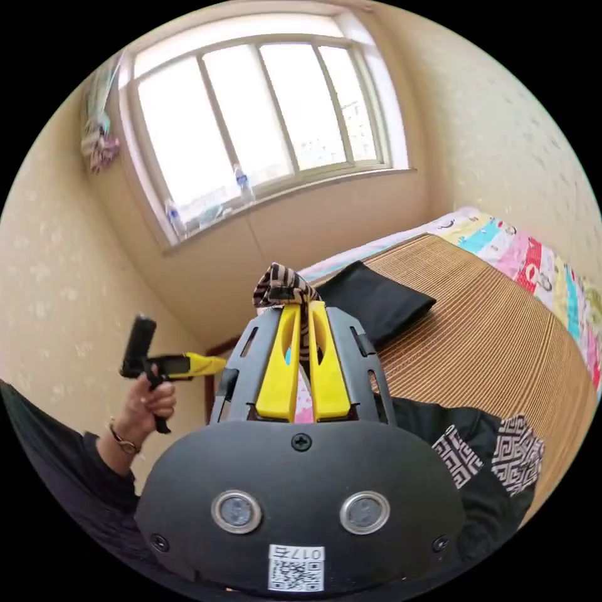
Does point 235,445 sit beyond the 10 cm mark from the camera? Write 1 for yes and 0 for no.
0
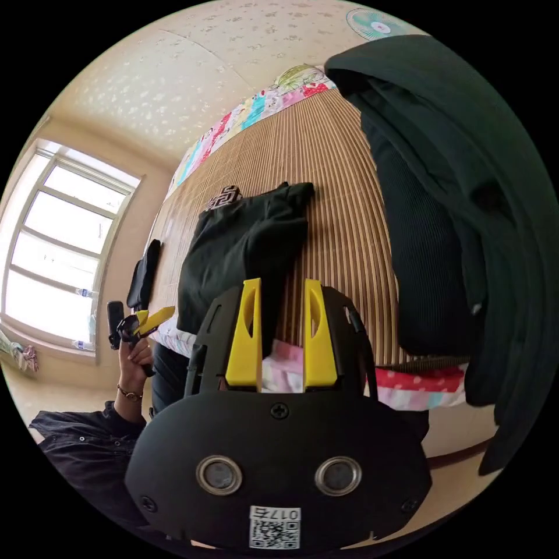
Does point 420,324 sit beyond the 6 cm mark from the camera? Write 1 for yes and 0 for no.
1
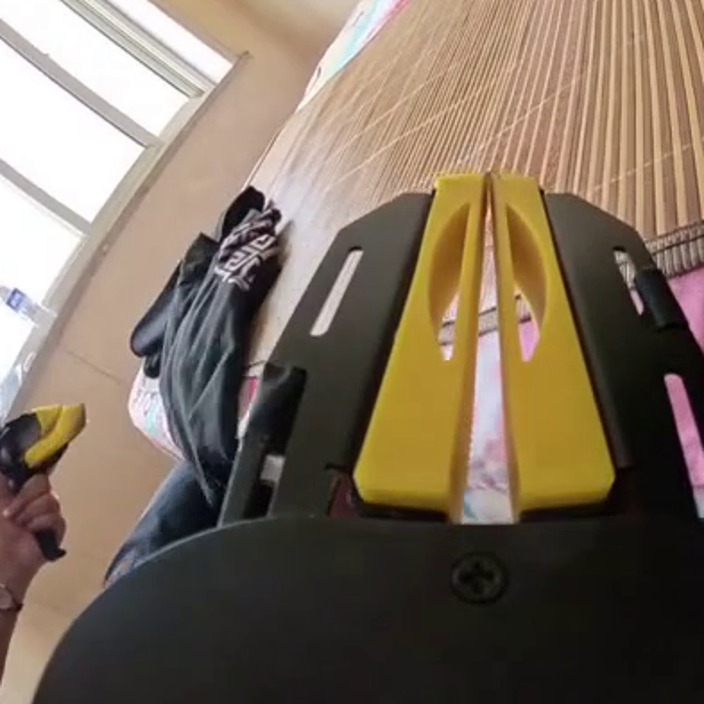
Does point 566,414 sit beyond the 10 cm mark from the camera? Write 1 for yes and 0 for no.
0
